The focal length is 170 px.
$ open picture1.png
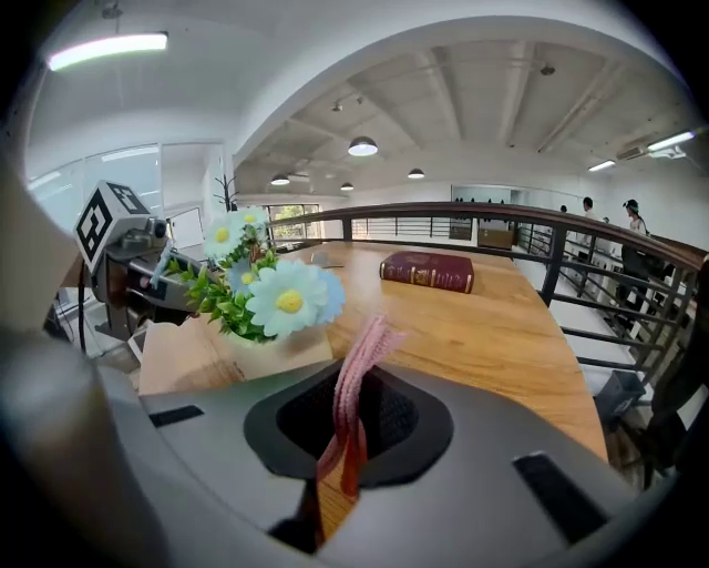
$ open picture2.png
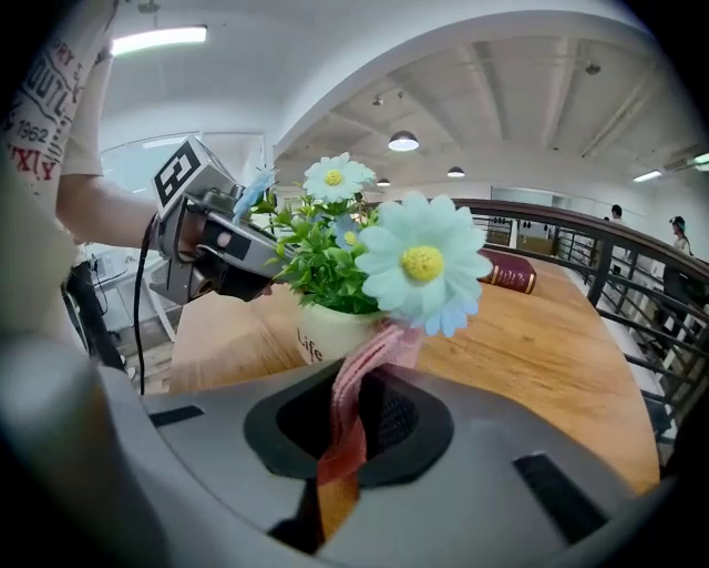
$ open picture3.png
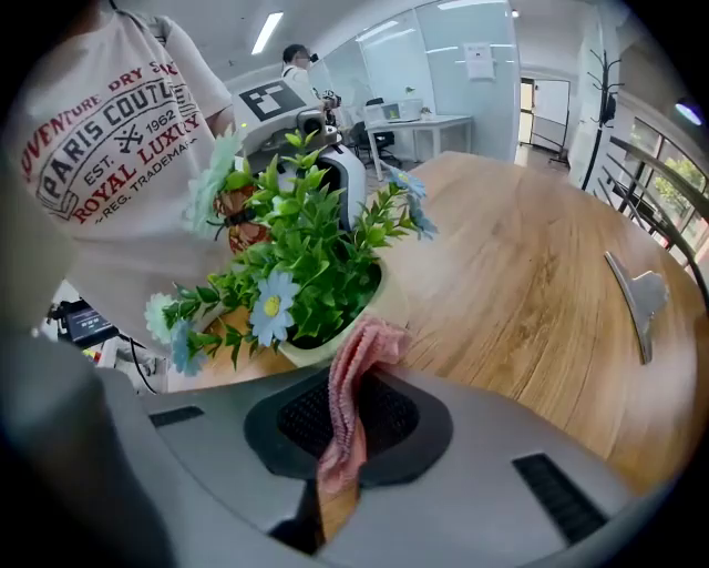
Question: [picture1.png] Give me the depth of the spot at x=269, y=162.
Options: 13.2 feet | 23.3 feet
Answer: 13.2 feet

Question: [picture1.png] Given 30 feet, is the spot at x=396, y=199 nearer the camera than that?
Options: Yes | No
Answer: Yes

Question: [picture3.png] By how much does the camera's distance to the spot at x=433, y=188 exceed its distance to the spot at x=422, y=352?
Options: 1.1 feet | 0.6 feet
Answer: 0.6 feet

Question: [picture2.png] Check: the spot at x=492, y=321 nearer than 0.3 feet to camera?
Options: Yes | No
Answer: No

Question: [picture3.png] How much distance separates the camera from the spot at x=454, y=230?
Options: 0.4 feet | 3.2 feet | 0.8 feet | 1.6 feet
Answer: 0.8 feet

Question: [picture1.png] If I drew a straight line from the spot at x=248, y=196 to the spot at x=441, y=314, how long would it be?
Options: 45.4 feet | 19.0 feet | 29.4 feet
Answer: 19.0 feet

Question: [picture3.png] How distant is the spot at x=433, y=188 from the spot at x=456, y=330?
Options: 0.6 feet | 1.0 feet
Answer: 1.0 feet

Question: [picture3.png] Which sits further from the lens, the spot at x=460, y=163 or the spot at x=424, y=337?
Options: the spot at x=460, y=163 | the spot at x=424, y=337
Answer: the spot at x=460, y=163

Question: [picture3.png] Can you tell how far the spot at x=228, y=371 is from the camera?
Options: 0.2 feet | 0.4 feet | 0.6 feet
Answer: 0.6 feet

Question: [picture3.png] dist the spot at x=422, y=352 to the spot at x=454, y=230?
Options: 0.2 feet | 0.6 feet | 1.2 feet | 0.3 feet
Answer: 0.6 feet

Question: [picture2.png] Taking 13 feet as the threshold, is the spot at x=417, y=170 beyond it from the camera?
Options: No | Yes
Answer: Yes

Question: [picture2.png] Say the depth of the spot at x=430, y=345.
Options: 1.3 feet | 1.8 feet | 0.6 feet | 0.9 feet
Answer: 0.6 feet

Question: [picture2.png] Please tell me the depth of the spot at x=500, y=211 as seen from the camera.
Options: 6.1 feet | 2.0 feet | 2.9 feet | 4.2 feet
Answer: 2.0 feet

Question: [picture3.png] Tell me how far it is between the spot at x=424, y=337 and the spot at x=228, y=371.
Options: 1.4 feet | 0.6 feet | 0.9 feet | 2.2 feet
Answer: 0.9 feet

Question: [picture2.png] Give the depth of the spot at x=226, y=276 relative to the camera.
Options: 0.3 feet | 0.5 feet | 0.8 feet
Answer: 0.5 feet

